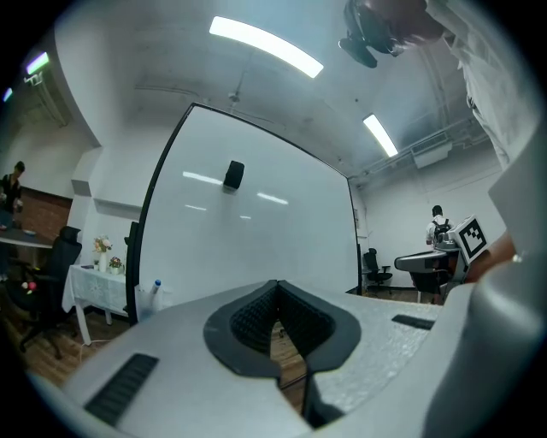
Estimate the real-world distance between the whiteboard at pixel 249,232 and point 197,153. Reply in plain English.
The actual distance between the whiteboard at pixel 249,232 and point 197,153 is close to 36.2 centimetres.

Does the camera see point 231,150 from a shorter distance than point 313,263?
Yes

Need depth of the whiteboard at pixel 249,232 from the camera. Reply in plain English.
The range from the camera to the whiteboard at pixel 249,232 is 47.3 centimetres.

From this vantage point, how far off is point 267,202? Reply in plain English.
Point 267,202 appears at a camera distance of 54.4 centimetres.

